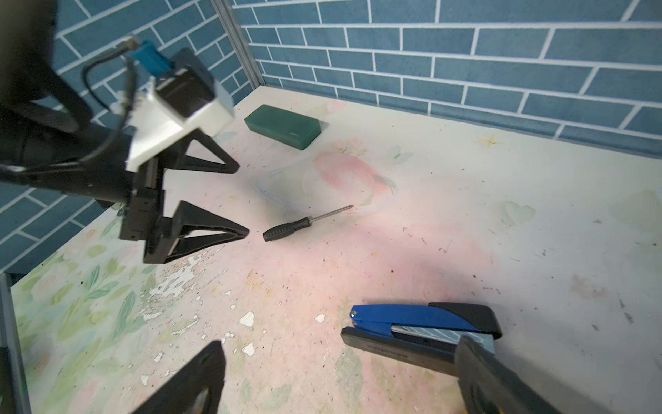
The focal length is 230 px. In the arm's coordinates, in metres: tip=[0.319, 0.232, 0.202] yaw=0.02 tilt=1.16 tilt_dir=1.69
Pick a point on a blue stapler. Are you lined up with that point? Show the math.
Blue stapler: at (414, 334)
Where the gripper would land if lowered vertically: (374, 388)
Gap right in the image: about 0.048 m
Gap up in the image: about 0.039 m
Image right, in the arm's axes = (cos(yaw), sin(yaw)) = (cos(0.02), sin(0.02)) = (1.000, 0.020)
Image up, in the arm's axes = (-sin(yaw), cos(yaw)) = (-0.020, 1.000)
Move = gap right * image right + gap up * image up = 0.048 * (1.000, 0.020) + 0.039 * (-0.020, 1.000) = (0.047, 0.040) m
Goal = tip + move = (0.319, 0.232) + (0.047, 0.040) = (0.366, 0.272) m
Distance to move = sqrt(0.047^2 + 0.040^2) = 0.062 m
Lined up (within 0.02 m)? 0.062 >= 0.02, so no
